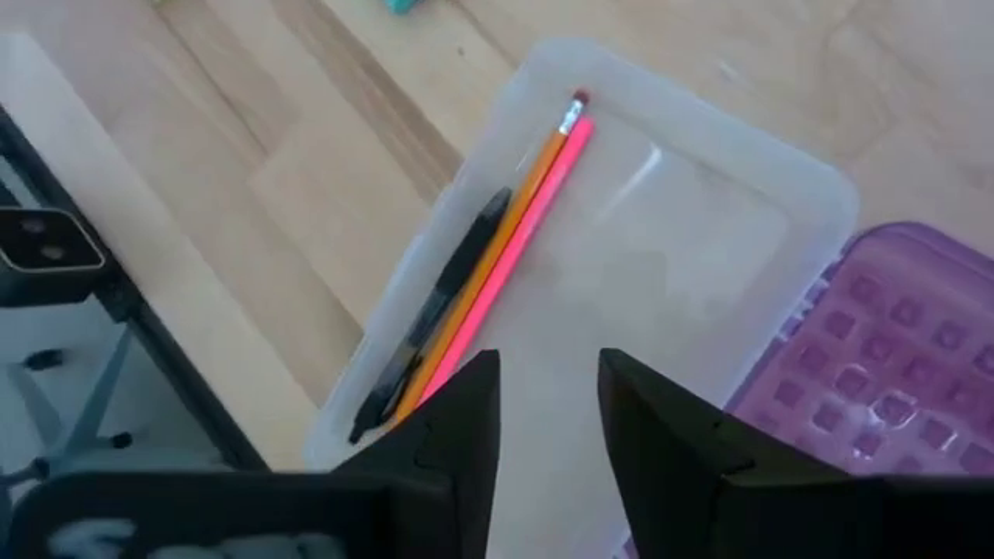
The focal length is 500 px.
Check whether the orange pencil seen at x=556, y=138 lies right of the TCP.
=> yes
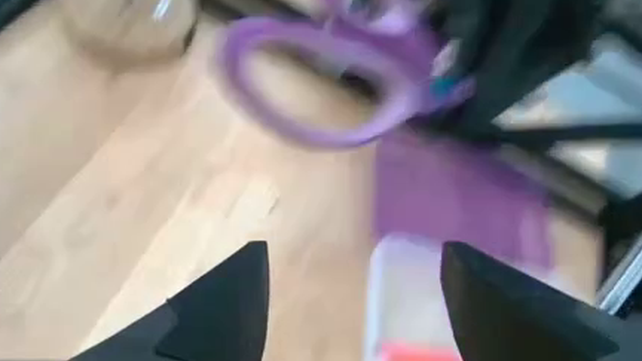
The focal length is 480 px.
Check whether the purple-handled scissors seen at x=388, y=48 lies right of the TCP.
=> yes
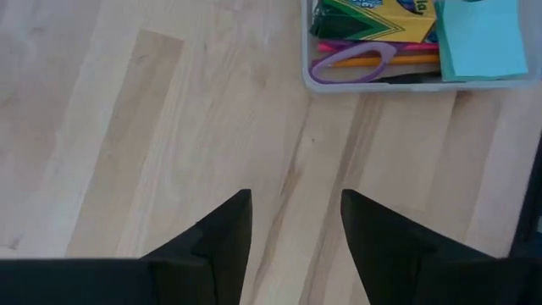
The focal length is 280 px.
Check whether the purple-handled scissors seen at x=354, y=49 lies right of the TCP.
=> yes
